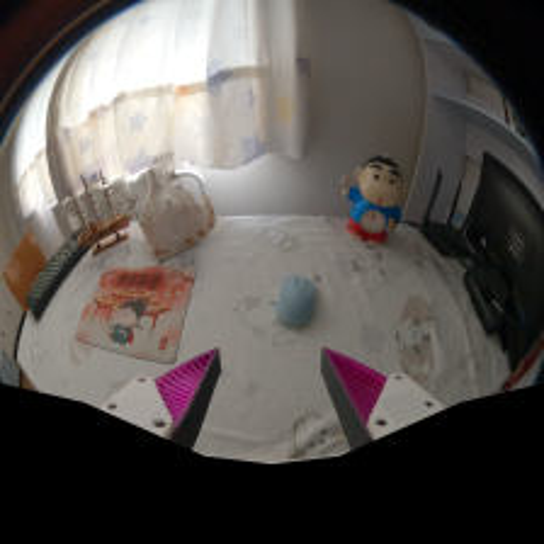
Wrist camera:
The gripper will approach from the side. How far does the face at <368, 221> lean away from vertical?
0°.

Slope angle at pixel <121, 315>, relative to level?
2°.

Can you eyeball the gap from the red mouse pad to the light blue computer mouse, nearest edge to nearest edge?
15.8 cm.

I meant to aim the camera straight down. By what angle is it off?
44°.

